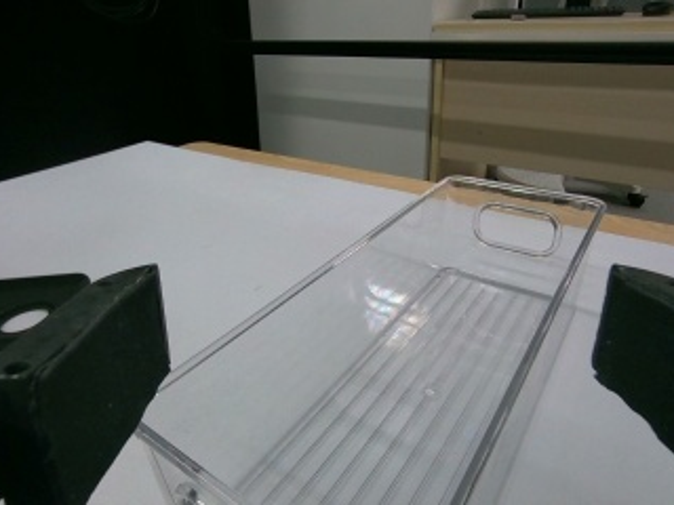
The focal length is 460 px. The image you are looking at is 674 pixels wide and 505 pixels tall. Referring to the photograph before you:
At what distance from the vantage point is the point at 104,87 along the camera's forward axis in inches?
55.41

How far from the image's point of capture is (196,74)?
155.4cm

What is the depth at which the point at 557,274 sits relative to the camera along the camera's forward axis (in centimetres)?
30.8

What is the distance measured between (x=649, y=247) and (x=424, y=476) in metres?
0.29

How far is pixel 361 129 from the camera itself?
1.69 m

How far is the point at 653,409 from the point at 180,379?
0.13 meters

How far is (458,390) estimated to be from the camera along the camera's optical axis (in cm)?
23.6

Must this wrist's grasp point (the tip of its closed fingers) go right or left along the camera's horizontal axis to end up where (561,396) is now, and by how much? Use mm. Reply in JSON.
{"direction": "right", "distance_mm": 104}

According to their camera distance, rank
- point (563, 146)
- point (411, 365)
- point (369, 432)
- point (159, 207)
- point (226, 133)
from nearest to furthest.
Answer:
1. point (369, 432)
2. point (411, 365)
3. point (159, 207)
4. point (563, 146)
5. point (226, 133)

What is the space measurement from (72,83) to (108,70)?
120mm

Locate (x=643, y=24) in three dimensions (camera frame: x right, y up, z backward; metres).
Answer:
(0.755, 0.563, -1.115)

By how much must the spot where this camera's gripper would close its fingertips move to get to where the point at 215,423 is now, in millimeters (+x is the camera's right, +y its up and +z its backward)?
(-55, -59, -62)

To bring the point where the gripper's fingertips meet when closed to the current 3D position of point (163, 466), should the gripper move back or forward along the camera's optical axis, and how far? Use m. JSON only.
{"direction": "forward", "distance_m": 0.023}

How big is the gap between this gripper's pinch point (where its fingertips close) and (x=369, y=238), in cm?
12.5

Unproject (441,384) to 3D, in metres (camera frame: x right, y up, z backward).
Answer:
(0.055, -0.069, -0.241)

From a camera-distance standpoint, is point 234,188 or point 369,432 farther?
point 234,188

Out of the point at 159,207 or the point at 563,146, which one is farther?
the point at 563,146

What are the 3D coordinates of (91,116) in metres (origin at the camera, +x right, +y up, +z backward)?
(-0.753, 0.418, -1.400)

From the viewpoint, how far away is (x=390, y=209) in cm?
45.2

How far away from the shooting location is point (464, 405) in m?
0.23

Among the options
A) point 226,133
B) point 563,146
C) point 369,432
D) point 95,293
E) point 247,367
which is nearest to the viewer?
point 95,293

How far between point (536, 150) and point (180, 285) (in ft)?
4.37

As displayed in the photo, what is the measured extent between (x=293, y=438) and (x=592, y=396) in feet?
0.49

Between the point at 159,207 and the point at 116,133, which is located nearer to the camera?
the point at 159,207

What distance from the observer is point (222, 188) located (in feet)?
1.73

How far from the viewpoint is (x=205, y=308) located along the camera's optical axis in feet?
1.02

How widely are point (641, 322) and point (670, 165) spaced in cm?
143.2
